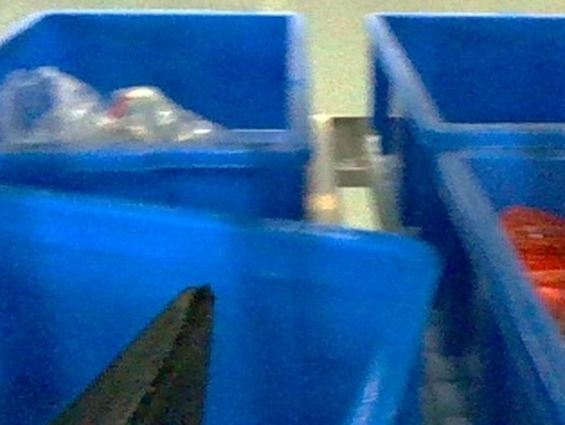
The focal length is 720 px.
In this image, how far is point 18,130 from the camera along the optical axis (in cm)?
73.5

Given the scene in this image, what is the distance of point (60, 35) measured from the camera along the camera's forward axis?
0.958 m

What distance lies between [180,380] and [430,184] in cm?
52.2

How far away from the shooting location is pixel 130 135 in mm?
777

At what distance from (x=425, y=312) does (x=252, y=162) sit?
0.243 meters

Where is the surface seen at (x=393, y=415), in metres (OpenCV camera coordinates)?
(0.042, 0.076, 0.277)

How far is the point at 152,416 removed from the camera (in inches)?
3.07

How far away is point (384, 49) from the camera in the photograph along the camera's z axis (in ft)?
2.567

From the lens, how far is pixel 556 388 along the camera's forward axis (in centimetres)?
30.4

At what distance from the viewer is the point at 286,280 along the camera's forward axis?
1.322 feet

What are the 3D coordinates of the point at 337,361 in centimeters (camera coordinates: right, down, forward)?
(3.2, 8.3, 41.6)

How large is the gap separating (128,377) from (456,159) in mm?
469

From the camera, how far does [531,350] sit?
32.3 centimetres

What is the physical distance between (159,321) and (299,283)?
30.8 centimetres

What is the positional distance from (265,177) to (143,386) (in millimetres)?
476

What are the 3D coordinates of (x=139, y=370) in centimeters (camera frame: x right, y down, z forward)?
(-1.6, 1.7, 8.3)

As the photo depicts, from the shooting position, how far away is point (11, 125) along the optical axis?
73.5cm
